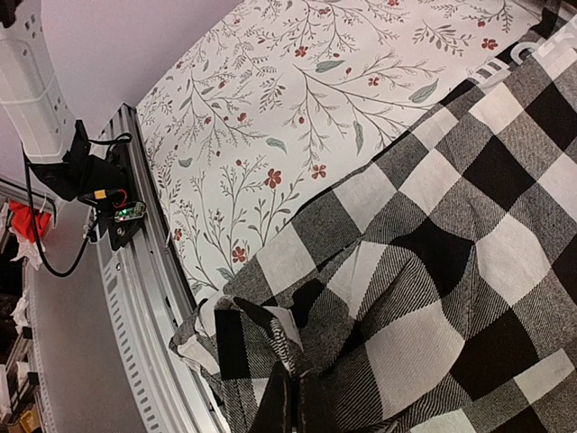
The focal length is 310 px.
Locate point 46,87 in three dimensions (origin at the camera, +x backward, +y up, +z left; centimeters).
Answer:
(-21.7, 12.5, 23.8)

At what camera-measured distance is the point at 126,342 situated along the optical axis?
31.7 centimetres

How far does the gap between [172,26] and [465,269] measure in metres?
0.580

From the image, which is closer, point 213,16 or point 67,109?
point 67,109

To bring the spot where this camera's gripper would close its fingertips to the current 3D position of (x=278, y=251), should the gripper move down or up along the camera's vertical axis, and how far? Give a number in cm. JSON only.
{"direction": "up", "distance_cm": 2.5}

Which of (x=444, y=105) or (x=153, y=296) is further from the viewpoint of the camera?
(x=153, y=296)

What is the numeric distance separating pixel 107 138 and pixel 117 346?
1.279ft

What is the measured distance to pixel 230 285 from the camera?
236 mm

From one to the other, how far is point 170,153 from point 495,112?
36.4 centimetres

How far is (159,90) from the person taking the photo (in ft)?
1.524

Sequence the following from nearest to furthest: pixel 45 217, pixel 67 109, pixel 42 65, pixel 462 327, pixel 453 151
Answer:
pixel 462 327 < pixel 453 151 < pixel 42 65 < pixel 67 109 < pixel 45 217

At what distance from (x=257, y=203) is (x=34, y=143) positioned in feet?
0.871

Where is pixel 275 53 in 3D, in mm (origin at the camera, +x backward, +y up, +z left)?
(-345, 199, 18)

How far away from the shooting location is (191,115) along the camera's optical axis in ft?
1.262

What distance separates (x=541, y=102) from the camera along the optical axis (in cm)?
14.7

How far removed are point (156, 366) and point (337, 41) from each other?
0.409 metres

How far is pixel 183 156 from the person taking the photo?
36.3 centimetres

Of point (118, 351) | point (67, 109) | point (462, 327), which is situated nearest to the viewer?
point (462, 327)

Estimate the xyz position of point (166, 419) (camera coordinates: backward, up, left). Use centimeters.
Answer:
(-25.8, -21.6, 13.1)

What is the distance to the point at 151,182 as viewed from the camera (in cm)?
38.5

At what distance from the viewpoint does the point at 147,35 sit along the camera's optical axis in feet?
1.486

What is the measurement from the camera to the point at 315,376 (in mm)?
80

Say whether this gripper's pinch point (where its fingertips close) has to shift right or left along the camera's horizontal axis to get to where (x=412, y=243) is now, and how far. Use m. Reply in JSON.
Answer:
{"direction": "right", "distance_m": 0.069}

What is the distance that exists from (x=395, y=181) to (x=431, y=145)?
40 mm

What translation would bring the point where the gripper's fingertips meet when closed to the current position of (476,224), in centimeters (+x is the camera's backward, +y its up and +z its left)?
(-6.1, 4.7, -10.6)

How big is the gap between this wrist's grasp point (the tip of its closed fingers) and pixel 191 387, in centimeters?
22.3

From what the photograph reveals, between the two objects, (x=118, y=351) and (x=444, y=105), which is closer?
(x=444, y=105)
